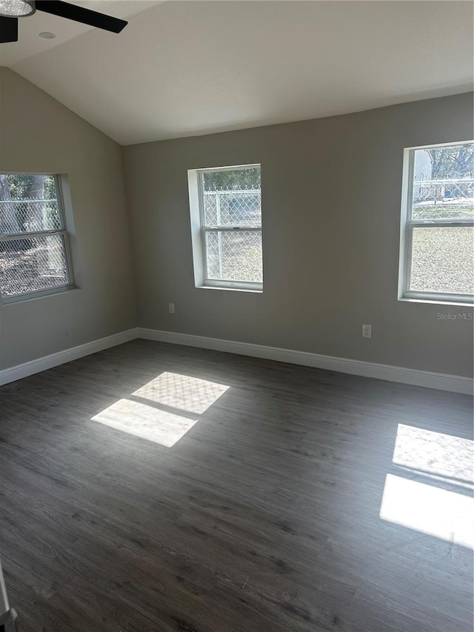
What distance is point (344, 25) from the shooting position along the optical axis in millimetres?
2564

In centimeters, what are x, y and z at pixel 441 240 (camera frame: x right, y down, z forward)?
(160, -59, 338)

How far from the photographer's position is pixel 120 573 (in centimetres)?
188

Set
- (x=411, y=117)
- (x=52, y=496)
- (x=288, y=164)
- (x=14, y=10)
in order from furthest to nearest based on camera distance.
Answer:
1. (x=288, y=164)
2. (x=411, y=117)
3. (x=52, y=496)
4. (x=14, y=10)

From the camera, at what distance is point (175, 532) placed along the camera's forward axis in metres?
2.10

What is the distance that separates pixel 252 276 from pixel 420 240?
64.5 inches

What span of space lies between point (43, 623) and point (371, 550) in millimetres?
1380

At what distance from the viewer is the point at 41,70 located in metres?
3.64

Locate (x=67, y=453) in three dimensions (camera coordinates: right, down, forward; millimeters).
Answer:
(-1103, 889, 2811)

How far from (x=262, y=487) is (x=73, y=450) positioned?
1.29 m

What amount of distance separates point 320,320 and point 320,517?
2.09 metres

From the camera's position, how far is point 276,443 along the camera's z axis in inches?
111

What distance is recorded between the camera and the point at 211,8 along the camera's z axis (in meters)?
2.64

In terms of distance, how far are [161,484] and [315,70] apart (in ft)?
9.44

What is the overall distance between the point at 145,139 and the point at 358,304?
109 inches

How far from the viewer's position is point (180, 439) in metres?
2.91

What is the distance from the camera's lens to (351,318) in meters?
3.80

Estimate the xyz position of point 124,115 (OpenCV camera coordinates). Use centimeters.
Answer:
(-107, -190, 411)

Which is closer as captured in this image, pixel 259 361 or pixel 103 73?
pixel 103 73

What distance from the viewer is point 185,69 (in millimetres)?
3268

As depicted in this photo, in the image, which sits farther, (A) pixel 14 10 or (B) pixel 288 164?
(B) pixel 288 164

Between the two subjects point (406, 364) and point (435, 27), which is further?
point (406, 364)

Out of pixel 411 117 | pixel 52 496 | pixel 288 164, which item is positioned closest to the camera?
pixel 52 496
